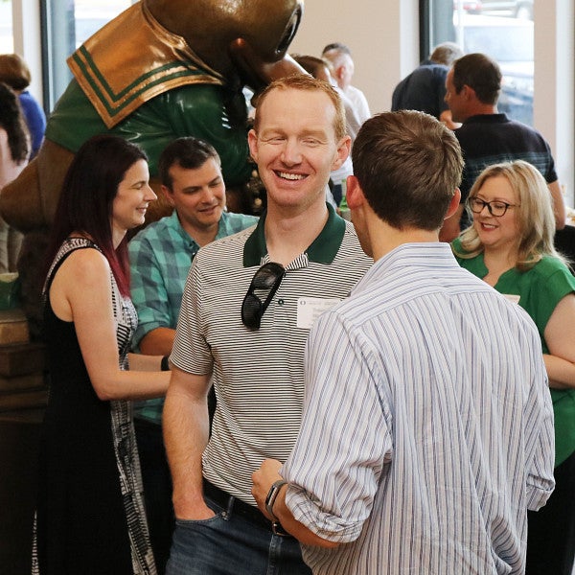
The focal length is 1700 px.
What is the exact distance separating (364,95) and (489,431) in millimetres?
9495

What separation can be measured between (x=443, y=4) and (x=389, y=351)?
9.86 metres

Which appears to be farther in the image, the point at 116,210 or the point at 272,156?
the point at 116,210

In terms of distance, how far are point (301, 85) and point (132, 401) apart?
4.82 ft

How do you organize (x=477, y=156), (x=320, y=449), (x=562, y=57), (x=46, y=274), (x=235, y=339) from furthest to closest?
(x=562, y=57) > (x=477, y=156) > (x=46, y=274) > (x=235, y=339) > (x=320, y=449)

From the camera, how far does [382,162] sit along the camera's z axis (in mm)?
2417

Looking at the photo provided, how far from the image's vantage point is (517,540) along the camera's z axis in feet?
8.32

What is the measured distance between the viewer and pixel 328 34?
12047 mm

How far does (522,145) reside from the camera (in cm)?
672

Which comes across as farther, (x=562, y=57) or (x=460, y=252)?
(x=562, y=57)

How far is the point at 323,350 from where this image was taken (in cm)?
229

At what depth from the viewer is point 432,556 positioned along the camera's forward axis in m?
2.37

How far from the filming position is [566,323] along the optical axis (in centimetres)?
445

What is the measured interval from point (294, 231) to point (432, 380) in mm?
851

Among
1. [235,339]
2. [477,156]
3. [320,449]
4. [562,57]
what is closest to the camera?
[320,449]

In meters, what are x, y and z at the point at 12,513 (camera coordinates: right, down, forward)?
(-0.87, 0.72, 5.40)

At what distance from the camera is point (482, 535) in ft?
7.89

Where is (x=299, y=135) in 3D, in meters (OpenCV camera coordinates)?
(0.02, -0.27, 3.05)

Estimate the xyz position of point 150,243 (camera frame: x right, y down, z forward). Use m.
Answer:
(-0.39, -0.12, 4.85)

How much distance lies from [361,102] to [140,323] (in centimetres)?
625

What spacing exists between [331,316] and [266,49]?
353cm

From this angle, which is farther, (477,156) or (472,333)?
(477,156)

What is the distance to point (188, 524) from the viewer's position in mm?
3120
